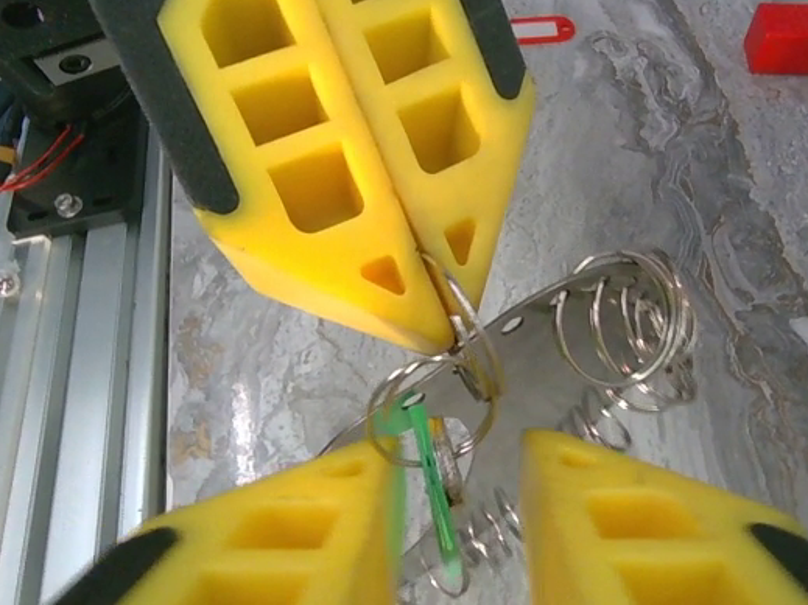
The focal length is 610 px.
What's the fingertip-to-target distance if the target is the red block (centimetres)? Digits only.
34.1
